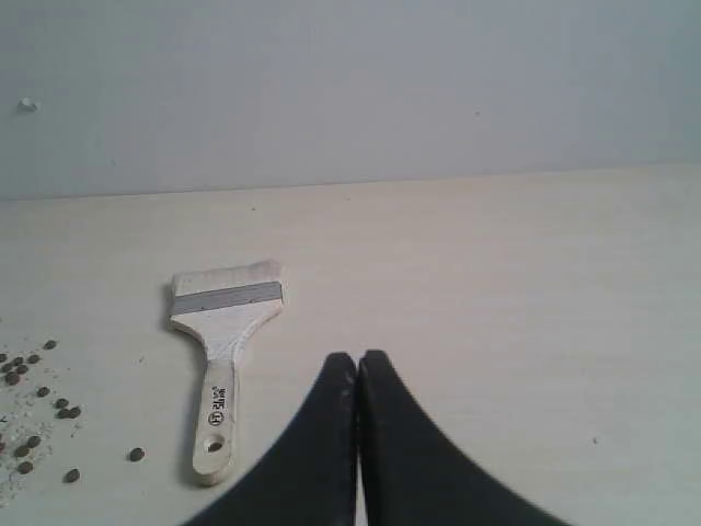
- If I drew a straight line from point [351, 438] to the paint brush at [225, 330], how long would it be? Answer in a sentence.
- That's roughly 0.378m.
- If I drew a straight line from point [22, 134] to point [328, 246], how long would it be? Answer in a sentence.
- That's roughly 0.431m.
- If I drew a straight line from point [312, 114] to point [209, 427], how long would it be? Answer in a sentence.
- That's roughly 0.407m.
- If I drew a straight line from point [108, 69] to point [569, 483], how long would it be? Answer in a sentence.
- That's roughly 0.618m.
